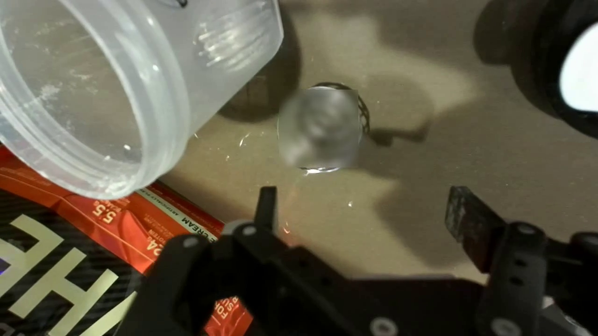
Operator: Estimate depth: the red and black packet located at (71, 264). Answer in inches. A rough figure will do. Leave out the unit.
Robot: 10
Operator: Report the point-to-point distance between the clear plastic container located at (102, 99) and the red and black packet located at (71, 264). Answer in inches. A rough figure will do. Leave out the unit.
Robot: 6
